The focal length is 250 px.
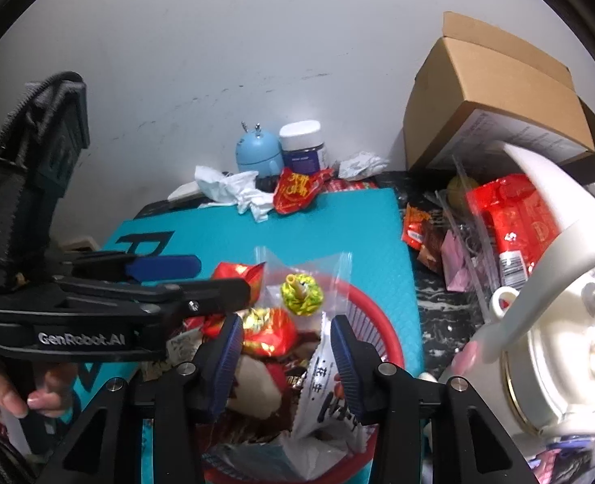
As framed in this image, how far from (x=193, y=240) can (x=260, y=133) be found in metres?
0.20

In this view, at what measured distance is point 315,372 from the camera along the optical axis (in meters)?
0.12

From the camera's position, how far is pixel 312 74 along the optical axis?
0.34 meters

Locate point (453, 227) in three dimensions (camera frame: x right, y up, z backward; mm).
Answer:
(166, 18, -229)

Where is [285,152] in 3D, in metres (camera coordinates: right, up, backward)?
(-0.018, 0.147, -0.392)

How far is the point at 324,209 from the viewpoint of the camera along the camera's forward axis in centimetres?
35.7

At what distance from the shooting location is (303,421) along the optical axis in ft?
0.32

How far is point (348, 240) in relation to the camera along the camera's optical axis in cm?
30.2

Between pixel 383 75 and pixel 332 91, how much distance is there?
91 mm

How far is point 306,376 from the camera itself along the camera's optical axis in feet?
0.37

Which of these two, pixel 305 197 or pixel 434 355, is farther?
pixel 305 197

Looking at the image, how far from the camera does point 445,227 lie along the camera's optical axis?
0.845 feet

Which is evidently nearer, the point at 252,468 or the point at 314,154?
the point at 252,468

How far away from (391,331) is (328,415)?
0.232 ft

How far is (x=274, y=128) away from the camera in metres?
0.42

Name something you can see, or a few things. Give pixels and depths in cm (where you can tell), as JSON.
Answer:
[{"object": "white bag", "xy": [329, 388], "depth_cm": 11.0}, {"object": "clear bag", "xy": [333, 275]}]

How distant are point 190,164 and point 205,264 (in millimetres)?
277

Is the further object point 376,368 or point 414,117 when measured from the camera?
point 414,117
